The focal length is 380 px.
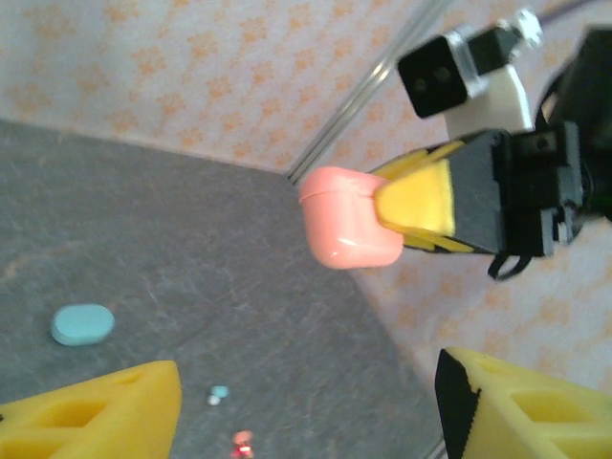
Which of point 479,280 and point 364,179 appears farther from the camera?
point 479,280

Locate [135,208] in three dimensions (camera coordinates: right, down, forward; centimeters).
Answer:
(-26.8, -3.5, 60.4)

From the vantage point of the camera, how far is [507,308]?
0.726 metres

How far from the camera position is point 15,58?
52.1 centimetres

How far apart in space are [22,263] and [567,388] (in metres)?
0.524

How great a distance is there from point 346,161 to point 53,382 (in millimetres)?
774

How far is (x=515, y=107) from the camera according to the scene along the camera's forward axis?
0.674 feet

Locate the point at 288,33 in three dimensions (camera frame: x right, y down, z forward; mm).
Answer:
(-25, -374, 712)

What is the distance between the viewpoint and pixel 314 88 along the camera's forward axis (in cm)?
85.7

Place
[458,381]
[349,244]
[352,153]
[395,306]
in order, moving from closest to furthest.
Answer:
[458,381], [349,244], [395,306], [352,153]

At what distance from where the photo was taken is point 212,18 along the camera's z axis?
618 mm

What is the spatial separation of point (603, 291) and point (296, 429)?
56.0 cm

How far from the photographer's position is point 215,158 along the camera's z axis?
0.863 metres

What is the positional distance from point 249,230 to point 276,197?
0.619 feet

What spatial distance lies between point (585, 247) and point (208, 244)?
0.657 m

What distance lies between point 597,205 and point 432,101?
0.423 ft

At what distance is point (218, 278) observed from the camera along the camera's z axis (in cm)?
61.3

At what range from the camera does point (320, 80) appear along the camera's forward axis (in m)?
0.848

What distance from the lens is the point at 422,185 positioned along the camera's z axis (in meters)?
0.166

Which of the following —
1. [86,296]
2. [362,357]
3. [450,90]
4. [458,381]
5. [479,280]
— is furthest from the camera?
[479,280]

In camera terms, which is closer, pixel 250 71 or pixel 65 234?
pixel 65 234

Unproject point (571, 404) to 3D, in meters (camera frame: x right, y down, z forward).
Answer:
(0.046, 0.030, 0.064)

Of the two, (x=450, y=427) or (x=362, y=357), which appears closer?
(x=450, y=427)
